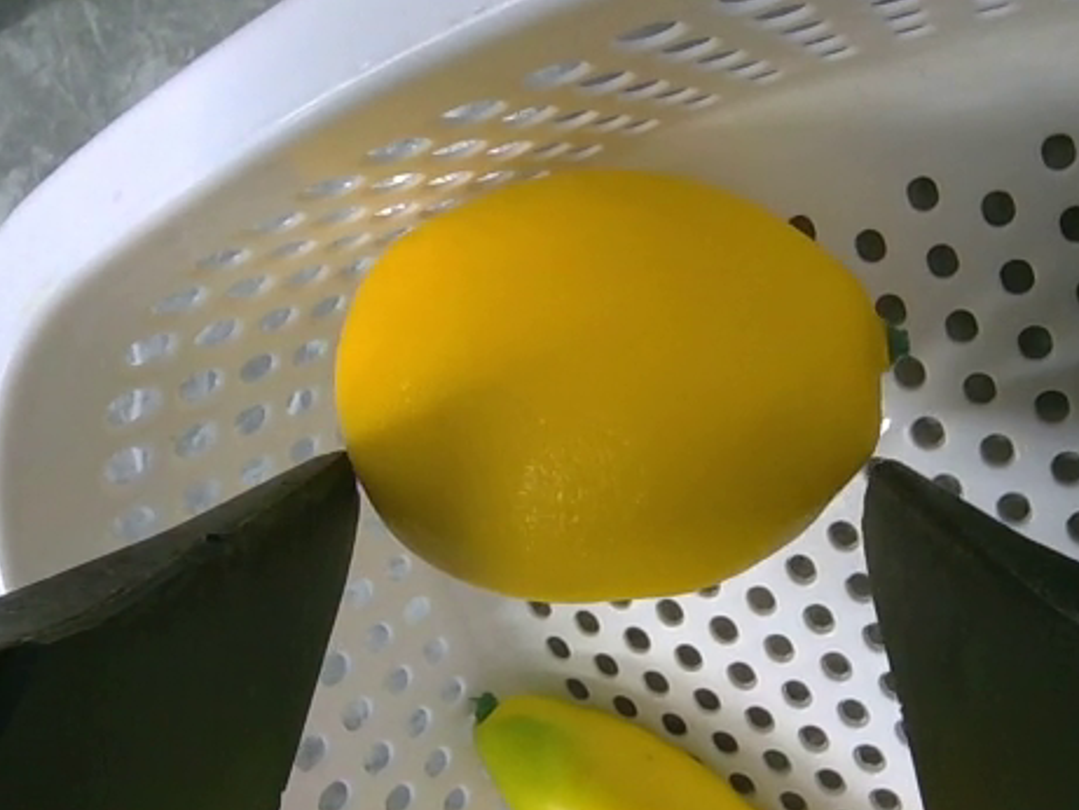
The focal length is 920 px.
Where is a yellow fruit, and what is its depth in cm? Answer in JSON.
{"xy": [614, 385], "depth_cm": 13.2}
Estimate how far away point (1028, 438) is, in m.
0.16
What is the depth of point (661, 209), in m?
0.14
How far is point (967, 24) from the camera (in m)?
0.13
